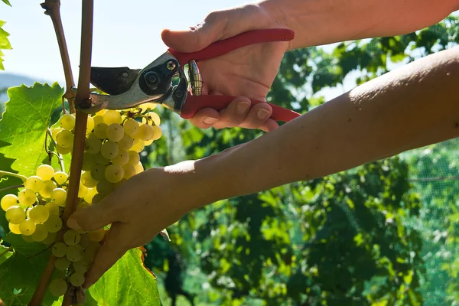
**Question:** What is the distance between the camera and the red shear handle near (235, 43), in cm? Use a full sentence.
**Answer:** The red shear handle near (235, 43) sits 80.5 cm from the camera.

**Question:** What is the real-world size of the red shear handle near (235, 43) at its longest, in cm? Use a full sentence.
**Answer:** The length of the red shear handle near (235, 43) is about 11.0 cm.

